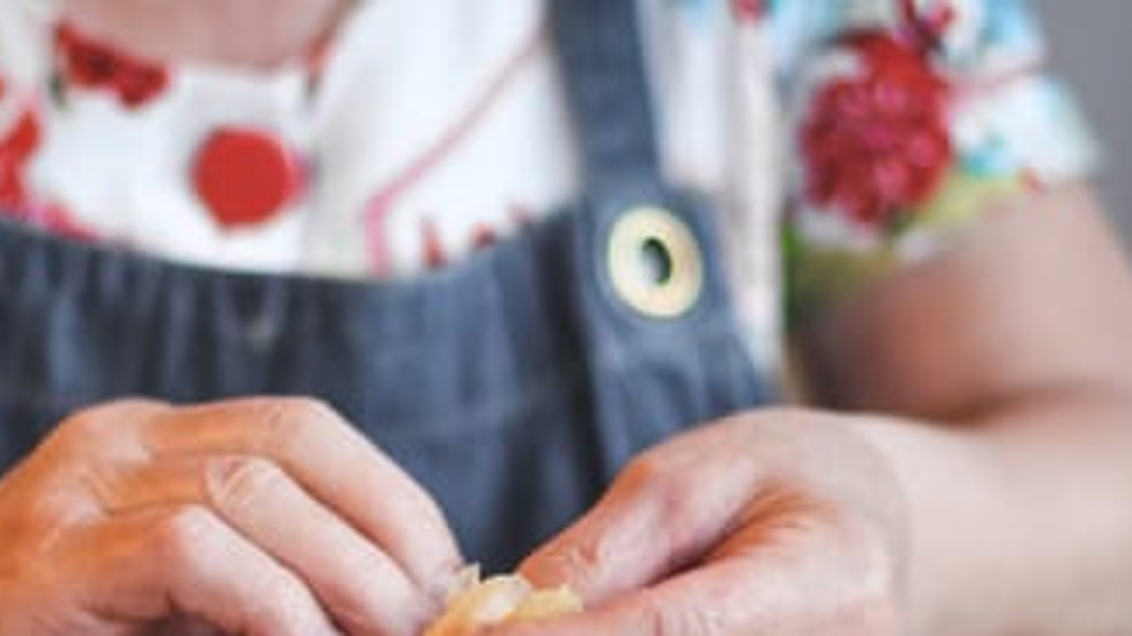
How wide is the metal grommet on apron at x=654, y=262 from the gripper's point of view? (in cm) Around 3.4 centimetres across.
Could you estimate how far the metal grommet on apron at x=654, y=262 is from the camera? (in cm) Maybe 90.4 centimetres.
